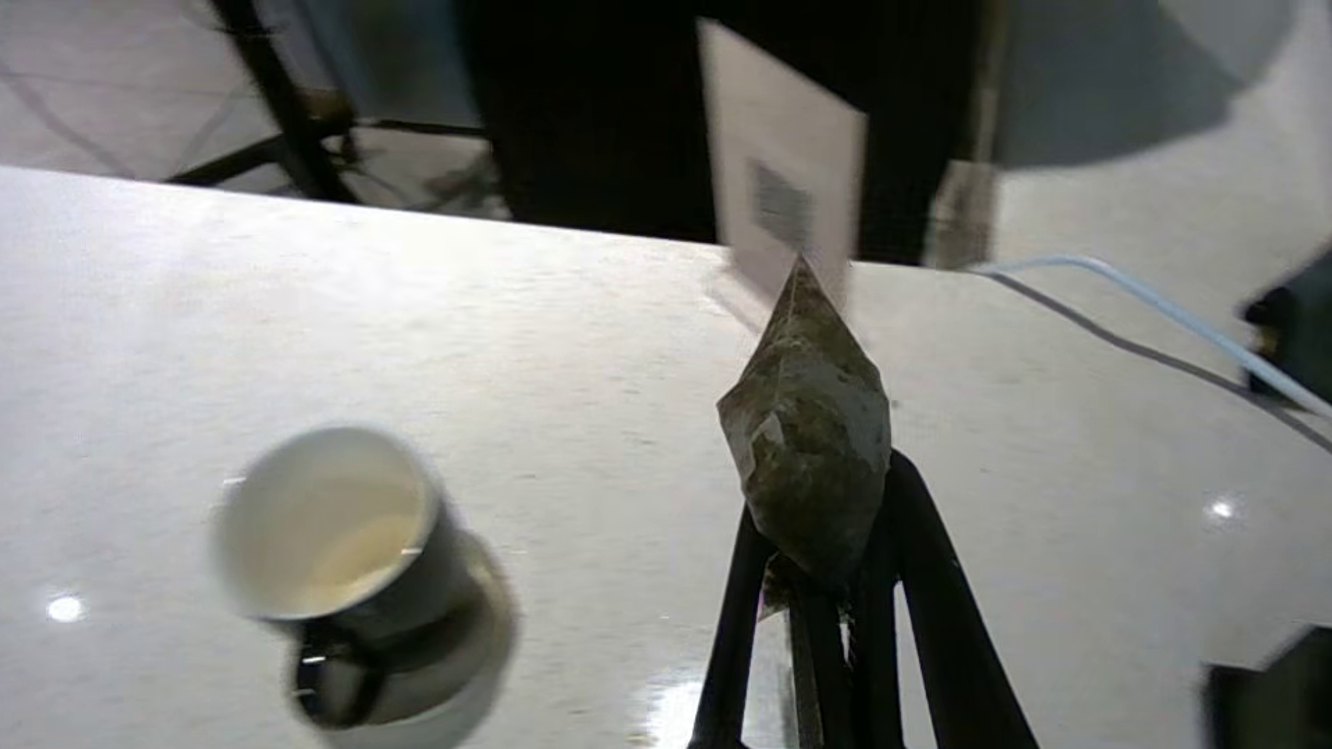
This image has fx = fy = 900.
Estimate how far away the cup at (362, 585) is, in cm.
38.6
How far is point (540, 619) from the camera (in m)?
0.424
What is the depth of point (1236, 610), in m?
0.406
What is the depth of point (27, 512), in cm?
47.1
